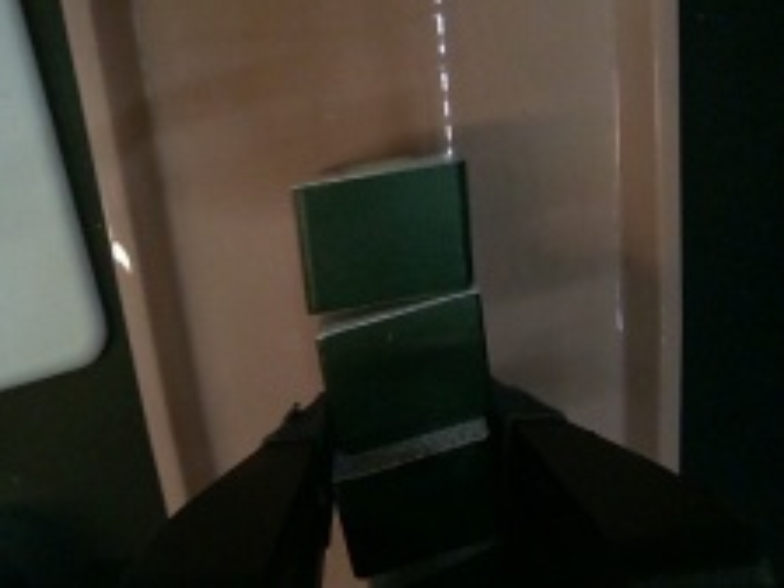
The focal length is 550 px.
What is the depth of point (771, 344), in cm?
17.5
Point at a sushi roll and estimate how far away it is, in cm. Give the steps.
Position in the image: (393, 288)
Edges: (303, 247), (466, 227)
Apparent size = sqrt((466 - 303)^2 + (247 - 227)^2) = 164 px
Physical size: about 3.3 cm
Depth = focal length * physical size / apparent size = 550 * 3.3 / 164 = 11.1 cm
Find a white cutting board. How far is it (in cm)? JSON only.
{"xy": [5, 183], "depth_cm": 14.9}
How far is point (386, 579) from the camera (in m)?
0.116
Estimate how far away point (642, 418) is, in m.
0.171
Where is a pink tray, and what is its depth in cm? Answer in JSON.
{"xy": [236, 113], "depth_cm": 15.0}
